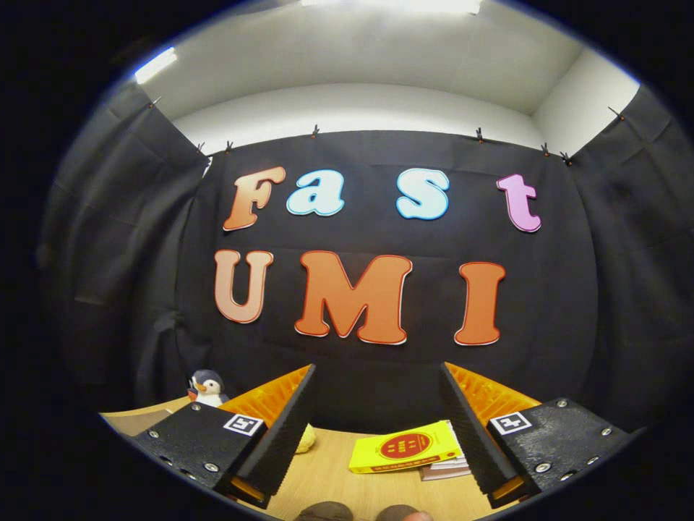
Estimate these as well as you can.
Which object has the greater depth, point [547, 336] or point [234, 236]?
point [234, 236]

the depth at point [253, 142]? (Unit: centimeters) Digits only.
135

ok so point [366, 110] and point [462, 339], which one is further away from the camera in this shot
point [366, 110]

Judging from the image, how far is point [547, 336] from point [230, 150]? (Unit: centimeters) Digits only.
202

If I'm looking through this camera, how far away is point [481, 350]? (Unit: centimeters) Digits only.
61

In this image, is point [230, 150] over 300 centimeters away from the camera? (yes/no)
No.

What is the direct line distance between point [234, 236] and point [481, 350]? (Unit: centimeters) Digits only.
110

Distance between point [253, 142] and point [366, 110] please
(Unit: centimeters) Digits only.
81

